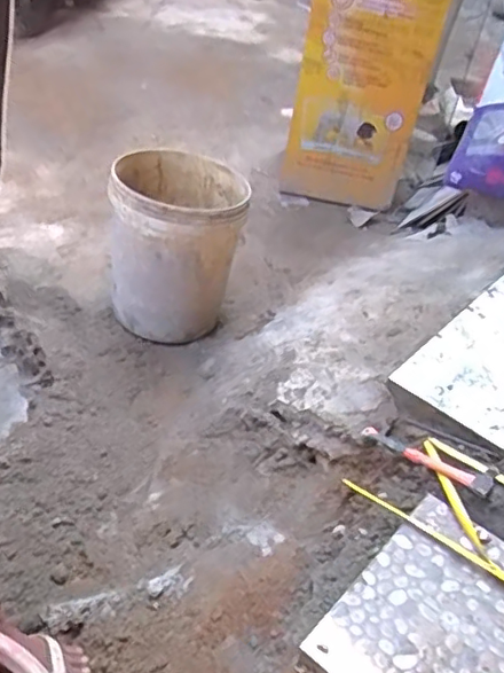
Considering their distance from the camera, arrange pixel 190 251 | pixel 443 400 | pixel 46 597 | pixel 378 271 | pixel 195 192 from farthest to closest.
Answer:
pixel 378 271 > pixel 195 192 > pixel 190 251 > pixel 443 400 > pixel 46 597

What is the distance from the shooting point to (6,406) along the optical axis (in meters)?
1.379

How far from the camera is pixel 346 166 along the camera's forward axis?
241.0 cm

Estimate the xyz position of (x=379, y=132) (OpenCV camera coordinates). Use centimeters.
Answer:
(44.8, -71.0, 232.0)

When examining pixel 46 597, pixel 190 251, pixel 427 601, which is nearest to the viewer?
pixel 427 601

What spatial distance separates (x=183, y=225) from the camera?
146.8 centimetres

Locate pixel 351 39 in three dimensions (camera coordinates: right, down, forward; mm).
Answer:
(316, -935, 2124)

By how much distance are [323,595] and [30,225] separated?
1.494 m

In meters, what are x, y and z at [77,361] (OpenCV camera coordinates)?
(-0.382, 0.057, 1.476)

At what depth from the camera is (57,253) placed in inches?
77.91

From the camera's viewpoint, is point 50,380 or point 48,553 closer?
point 48,553

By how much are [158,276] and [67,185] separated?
40.17 inches

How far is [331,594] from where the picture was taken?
42.39 inches

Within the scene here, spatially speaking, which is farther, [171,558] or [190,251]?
[190,251]

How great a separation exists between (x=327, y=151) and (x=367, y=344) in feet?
3.636

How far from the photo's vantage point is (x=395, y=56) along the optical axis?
220.8 cm

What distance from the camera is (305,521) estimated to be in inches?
48.94

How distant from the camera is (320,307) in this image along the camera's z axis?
5.816ft

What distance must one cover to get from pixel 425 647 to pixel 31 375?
3.093 ft

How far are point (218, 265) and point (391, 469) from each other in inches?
25.47

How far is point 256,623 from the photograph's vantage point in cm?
104.7

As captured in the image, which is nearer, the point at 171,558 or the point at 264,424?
the point at 171,558

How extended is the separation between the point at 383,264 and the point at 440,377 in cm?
68.3
